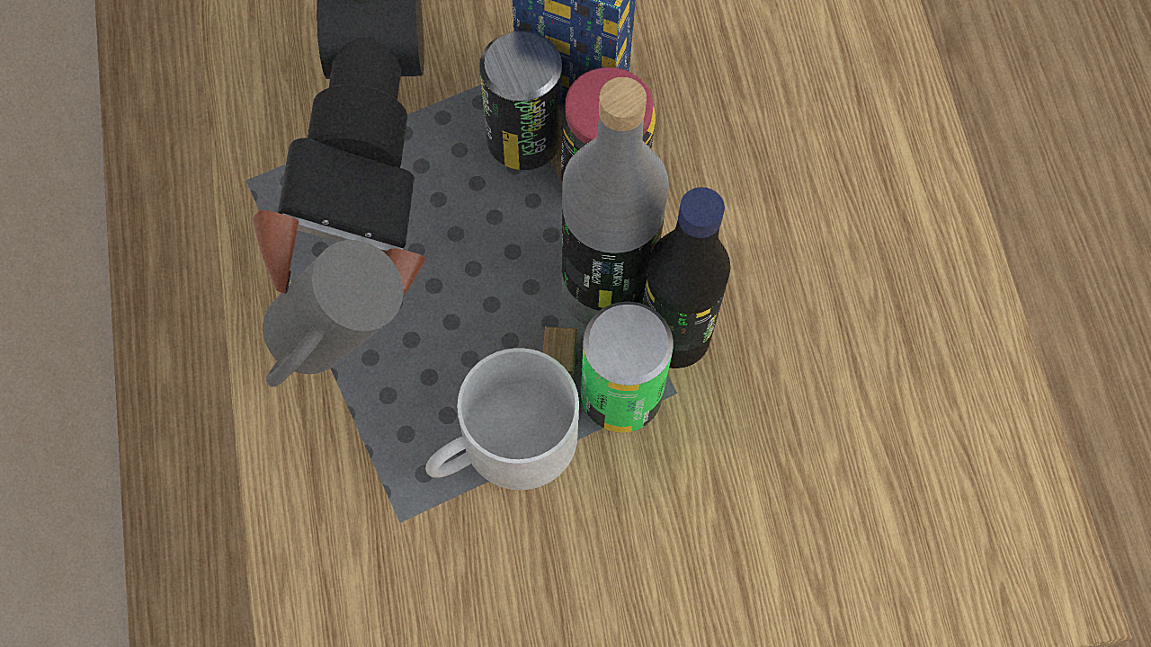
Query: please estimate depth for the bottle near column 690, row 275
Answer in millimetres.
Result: In this image, the depth of the bottle near column 690, row 275 is roughly 956 mm.
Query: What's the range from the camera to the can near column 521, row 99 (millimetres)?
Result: The estimated depth of the can near column 521, row 99 from the camera is 1062 mm.
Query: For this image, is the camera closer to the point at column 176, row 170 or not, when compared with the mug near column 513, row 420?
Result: no
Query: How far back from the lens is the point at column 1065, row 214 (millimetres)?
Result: The distance between the lens and the point at column 1065, row 214 is 2114 mm.
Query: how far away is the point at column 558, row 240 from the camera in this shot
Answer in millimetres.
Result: In camera coordinates, the point at column 558, row 240 has a depth of 1147 mm.
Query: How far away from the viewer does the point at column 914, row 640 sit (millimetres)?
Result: The point at column 914, row 640 has a depth from the camera of 1023 mm.
